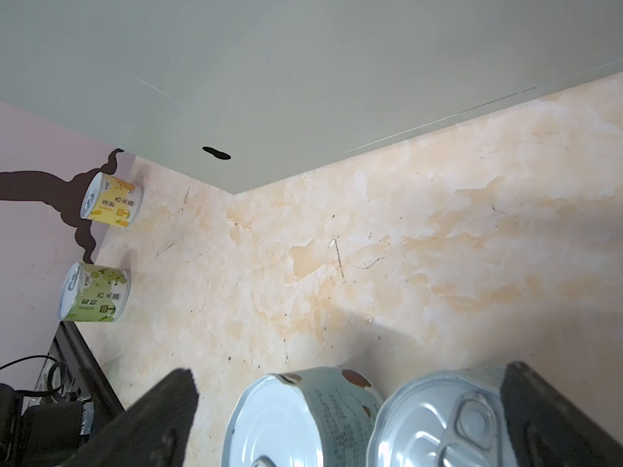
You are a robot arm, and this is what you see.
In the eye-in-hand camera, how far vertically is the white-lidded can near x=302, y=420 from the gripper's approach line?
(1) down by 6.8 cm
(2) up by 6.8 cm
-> (1)
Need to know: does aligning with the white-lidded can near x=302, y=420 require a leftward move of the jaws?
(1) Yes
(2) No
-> (1)
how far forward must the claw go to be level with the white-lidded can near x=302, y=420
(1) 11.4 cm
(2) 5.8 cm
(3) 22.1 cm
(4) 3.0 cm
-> (4)
